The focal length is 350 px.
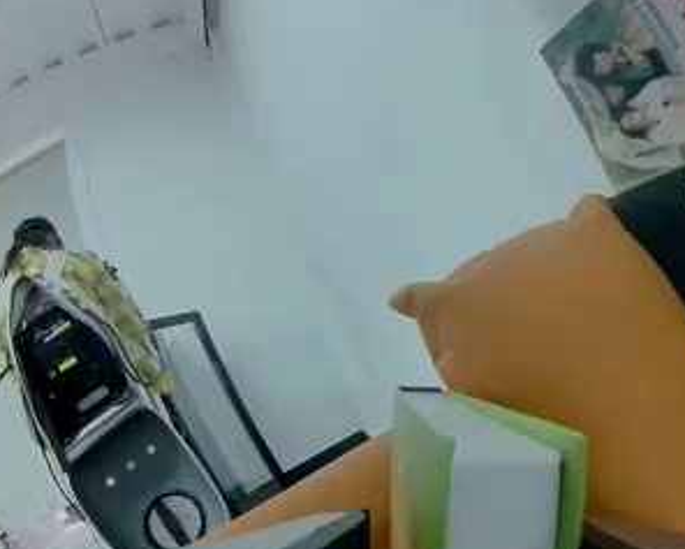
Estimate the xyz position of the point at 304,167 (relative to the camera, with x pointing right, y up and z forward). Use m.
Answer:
(-0.139, 0.368, 1.274)

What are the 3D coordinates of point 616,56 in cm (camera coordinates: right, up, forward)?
(18.4, 17.7, 19.6)

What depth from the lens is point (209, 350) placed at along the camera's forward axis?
73.34 inches

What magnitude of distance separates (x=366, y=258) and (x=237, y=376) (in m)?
1.240

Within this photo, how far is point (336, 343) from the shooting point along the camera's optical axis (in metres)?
1.807

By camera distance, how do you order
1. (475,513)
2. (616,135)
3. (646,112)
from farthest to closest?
(616,135)
(646,112)
(475,513)

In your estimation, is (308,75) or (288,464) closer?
(308,75)

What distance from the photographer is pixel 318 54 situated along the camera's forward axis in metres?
0.862

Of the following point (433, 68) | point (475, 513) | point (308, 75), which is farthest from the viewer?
point (308, 75)

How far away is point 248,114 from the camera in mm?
1925

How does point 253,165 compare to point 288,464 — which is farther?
point 253,165

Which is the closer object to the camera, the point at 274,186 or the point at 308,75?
the point at 308,75

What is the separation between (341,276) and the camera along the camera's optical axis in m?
1.310

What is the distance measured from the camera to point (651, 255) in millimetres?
160

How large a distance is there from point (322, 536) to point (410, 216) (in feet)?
2.170

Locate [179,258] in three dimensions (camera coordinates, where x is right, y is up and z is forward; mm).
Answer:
(-886, 106, 1972)

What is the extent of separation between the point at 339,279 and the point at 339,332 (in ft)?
1.351

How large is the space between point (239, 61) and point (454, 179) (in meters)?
1.729

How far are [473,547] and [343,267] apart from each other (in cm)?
119.9

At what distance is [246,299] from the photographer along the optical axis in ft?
6.435

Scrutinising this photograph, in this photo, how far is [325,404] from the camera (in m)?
1.883

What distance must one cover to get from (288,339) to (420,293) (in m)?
1.775

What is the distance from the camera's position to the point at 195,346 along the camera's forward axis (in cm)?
186.6
